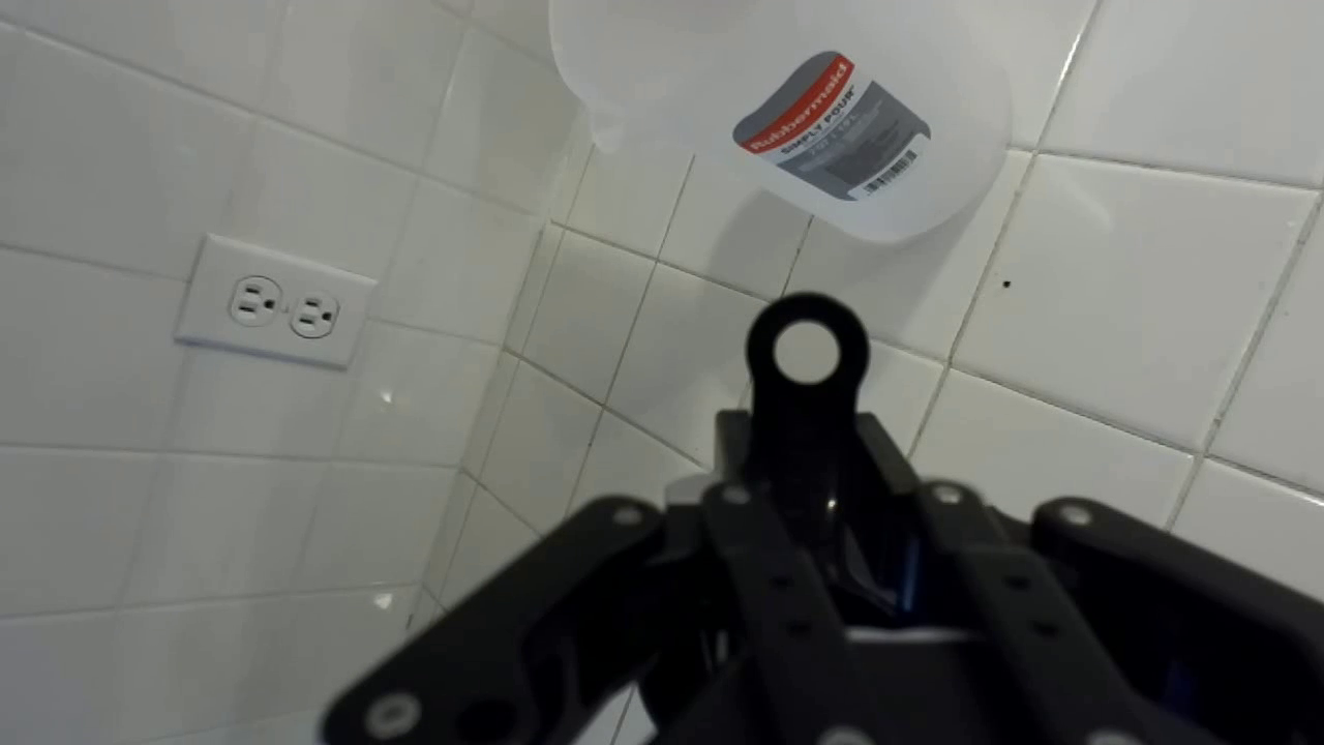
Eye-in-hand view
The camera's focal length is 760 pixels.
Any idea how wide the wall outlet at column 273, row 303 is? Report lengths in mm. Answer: 68
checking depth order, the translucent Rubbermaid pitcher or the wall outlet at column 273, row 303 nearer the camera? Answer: translucent Rubbermaid pitcher
